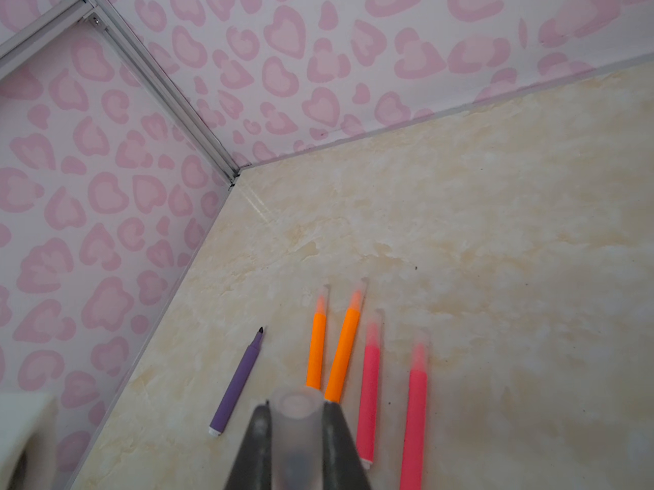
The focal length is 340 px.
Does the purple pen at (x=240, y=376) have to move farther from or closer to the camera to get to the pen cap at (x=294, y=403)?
closer

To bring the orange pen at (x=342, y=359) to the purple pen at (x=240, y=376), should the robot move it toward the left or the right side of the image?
left

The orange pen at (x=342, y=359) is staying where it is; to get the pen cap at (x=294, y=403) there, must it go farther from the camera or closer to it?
farther

